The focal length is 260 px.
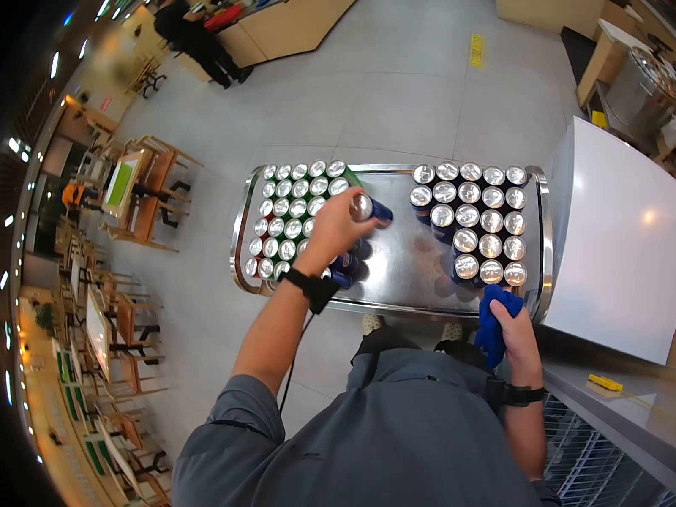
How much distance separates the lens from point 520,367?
319mm

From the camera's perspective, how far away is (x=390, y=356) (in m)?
0.566

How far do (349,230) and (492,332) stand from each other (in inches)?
11.55

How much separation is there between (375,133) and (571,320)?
1625 millimetres

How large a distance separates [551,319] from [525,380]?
21.8 centimetres

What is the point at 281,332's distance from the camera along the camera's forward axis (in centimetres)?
37.3

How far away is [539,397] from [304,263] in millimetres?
452

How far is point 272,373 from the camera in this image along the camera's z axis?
0.361 metres

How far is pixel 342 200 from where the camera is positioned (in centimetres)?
42.5

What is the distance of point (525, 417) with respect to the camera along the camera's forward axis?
0.909 ft

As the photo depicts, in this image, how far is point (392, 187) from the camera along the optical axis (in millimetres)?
761

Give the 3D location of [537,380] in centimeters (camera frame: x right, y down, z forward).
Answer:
(31.2, 20.9, 29.3)

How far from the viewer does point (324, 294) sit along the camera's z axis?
454 millimetres

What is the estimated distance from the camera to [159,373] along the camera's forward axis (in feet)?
7.662

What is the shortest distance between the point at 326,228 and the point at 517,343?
0.364 meters

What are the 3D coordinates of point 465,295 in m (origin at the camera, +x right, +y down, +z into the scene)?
(0.330, 0.111, 0.622)

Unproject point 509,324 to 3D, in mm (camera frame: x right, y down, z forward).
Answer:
(276, 116, 349)
